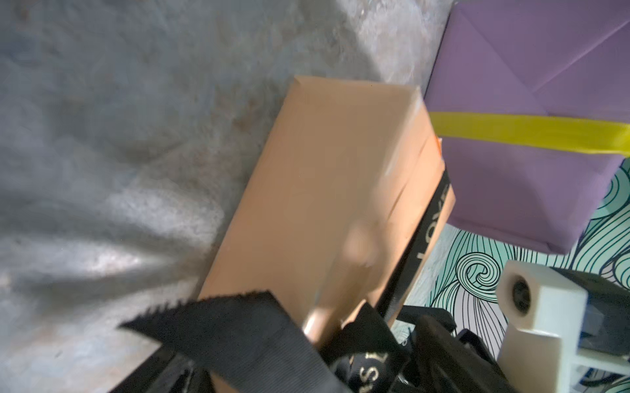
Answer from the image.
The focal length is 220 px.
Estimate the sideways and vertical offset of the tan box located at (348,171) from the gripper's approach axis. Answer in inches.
0.5 in to the right, 2.4 in up
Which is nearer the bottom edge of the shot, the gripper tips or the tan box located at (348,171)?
the gripper tips
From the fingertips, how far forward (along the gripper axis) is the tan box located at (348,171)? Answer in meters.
0.014 m
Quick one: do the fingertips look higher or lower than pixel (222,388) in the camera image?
higher
